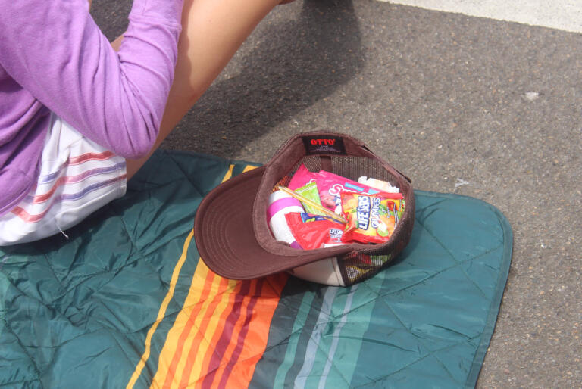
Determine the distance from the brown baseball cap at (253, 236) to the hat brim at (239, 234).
0.017 m.
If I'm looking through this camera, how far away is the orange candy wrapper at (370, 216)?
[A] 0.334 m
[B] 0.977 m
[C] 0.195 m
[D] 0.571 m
B
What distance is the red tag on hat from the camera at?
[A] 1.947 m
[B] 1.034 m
B
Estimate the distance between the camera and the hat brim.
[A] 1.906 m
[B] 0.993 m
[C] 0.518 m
B
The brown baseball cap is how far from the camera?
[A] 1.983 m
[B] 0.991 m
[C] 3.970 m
B
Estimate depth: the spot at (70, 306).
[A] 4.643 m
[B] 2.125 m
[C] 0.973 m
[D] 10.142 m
C
